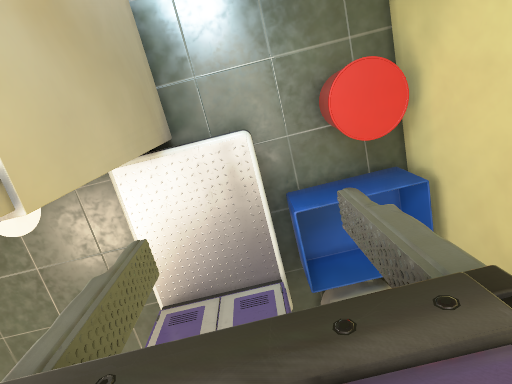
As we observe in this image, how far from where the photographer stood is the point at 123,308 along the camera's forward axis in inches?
5.44

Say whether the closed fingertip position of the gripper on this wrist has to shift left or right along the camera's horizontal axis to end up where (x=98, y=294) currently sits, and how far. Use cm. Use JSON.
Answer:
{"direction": "left", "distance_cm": 5.8}

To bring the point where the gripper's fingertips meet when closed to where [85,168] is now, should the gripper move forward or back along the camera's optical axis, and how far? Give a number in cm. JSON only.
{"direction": "forward", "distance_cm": 40.9}

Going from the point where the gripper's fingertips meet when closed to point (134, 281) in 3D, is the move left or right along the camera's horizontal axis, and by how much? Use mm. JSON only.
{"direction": "left", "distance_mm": 53}

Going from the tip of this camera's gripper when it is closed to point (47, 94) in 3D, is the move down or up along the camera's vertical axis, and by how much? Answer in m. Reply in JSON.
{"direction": "up", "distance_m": 0.187}

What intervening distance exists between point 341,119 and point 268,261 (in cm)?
58.3

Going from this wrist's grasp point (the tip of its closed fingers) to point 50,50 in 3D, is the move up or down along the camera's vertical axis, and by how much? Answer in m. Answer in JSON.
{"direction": "up", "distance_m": 0.278}

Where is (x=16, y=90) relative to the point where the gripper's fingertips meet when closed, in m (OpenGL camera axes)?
(-0.341, 0.171, -0.278)

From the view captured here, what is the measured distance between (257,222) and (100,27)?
29.96 inches

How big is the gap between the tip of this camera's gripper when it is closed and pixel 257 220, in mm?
994

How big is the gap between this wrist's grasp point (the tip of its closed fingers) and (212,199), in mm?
975

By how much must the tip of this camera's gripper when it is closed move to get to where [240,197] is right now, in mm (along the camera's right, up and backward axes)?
(-50, 4, -964)

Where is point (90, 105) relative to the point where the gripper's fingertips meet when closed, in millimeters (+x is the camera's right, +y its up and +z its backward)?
(-342, 206, -486)

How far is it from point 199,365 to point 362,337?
3.2 centimetres

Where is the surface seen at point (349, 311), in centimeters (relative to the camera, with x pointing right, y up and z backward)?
(2.0, -2.5, -6.8)

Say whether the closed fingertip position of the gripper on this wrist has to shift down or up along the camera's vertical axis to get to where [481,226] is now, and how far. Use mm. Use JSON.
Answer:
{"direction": "down", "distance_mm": 78}

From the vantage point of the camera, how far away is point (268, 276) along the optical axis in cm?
124.0

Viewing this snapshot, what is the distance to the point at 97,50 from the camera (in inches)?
30.35

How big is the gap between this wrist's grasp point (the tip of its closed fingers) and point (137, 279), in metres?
0.062

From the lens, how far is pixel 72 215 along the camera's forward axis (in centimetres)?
134.5
